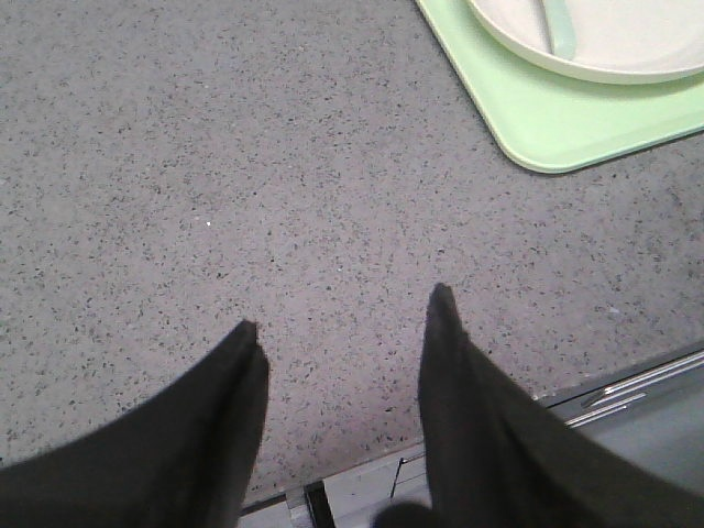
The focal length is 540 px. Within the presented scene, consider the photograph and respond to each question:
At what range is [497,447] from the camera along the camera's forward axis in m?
0.080

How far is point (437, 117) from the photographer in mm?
380

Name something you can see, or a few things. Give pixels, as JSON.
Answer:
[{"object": "metal rail", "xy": [616, 389]}]

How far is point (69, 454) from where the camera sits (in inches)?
2.71

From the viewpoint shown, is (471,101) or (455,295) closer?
(455,295)

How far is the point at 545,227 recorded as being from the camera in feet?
1.093

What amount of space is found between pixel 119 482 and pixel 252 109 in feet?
1.162

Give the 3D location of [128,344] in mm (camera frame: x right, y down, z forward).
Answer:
(-128, 60, 310)

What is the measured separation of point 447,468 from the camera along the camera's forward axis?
0.103 metres

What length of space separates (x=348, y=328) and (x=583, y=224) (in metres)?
0.158

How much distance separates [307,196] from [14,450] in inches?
8.44

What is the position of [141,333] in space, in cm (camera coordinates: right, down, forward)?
(-12.2, 5.4, 31.3)

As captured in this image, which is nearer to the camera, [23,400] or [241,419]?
[241,419]

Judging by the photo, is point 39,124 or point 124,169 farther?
point 39,124

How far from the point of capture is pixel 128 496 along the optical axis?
6.1 cm

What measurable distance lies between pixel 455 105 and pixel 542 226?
11.0 cm

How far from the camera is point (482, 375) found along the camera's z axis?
0.095 m

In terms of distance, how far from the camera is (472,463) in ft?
0.295
